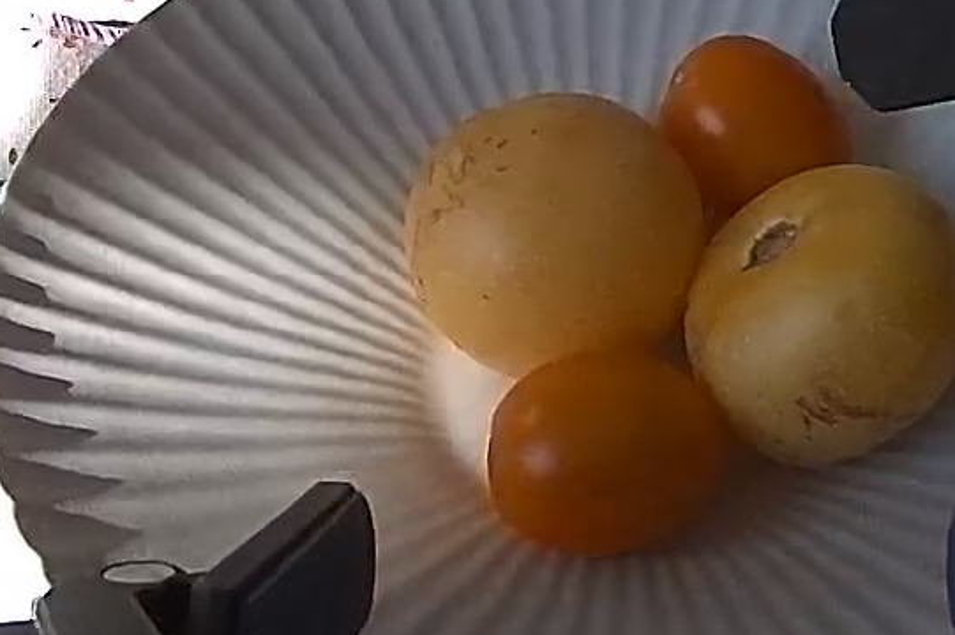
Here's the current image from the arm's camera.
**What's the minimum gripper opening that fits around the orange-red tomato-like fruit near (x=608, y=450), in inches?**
1.4 in

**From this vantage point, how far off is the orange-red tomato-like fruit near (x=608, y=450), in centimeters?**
18.8 cm

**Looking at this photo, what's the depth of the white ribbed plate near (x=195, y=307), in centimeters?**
20.4 cm

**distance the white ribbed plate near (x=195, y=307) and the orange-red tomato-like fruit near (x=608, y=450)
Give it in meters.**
0.072 m

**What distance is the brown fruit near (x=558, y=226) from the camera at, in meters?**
0.206 m

